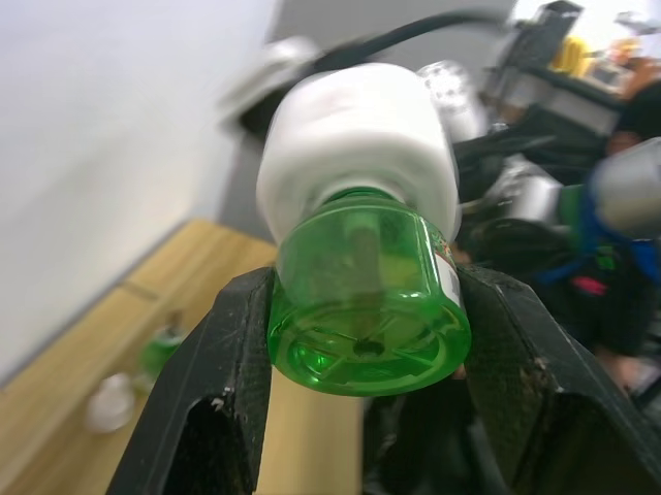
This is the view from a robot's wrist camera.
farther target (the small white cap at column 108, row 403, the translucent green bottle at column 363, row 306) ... small white cap
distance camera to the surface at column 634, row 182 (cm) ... 24
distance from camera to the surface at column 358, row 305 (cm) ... 7
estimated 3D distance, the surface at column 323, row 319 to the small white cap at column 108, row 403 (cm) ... 31
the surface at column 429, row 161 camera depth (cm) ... 9
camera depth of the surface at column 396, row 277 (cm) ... 8
